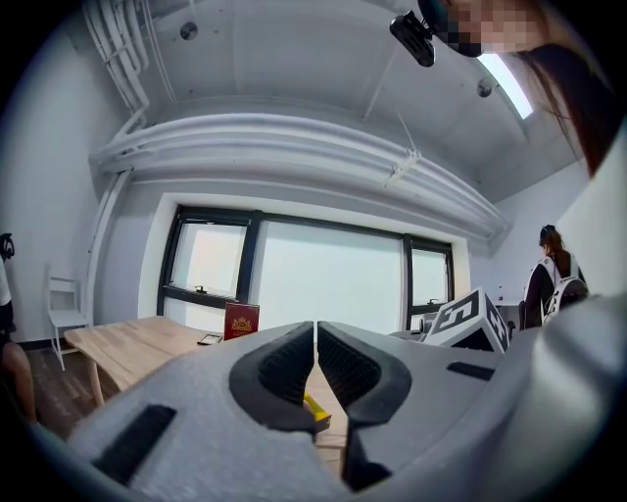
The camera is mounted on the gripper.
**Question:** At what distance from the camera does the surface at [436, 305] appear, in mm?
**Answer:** 1466 mm

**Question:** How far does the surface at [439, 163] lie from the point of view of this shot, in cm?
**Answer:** 162.7 cm

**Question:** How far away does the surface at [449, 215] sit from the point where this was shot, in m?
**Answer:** 1.411 m

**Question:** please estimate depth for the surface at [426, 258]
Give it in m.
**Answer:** 1.609 m

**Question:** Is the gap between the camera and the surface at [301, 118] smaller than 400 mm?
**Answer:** no

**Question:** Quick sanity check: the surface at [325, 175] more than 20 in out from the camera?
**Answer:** yes

